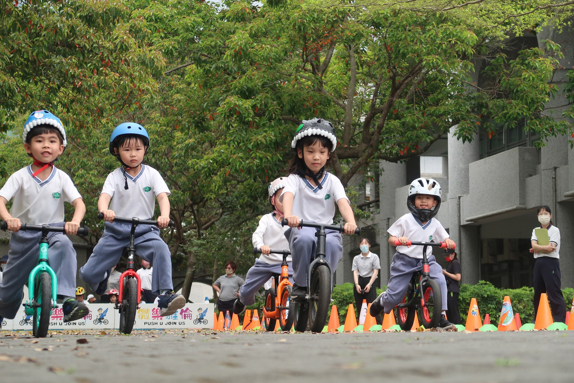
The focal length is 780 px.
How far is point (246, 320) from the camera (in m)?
15.07
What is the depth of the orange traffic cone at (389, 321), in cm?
1187.5
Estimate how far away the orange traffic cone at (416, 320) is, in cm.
1107.8
